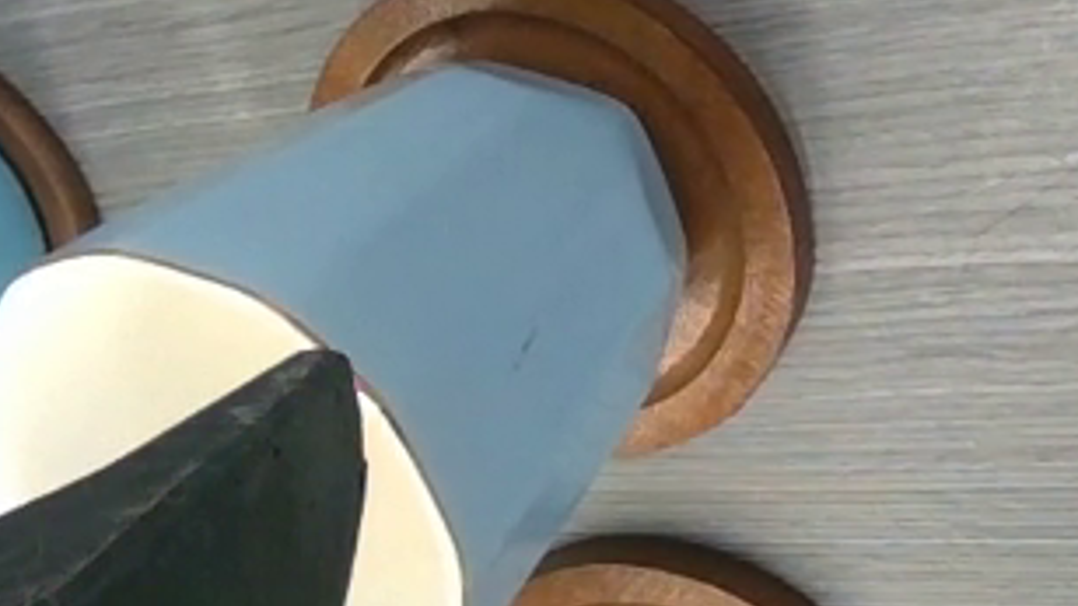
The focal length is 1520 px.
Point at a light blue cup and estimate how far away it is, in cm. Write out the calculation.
Location: (449, 229)
Edges: (165, 199), (572, 509)
Apparent span = sqrt((572 - 165)**2 + (509 - 199)**2) = 512 px
True span ~ 7.5 cm
Depth = focal length * true span / apparent span = 1520 * 7.5 / 512 = 22.3 cm
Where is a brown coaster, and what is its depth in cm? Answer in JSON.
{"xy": [551, 15], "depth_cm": 28.7}
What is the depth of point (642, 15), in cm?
28.3
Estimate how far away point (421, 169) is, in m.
0.229
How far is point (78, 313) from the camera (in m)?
0.202
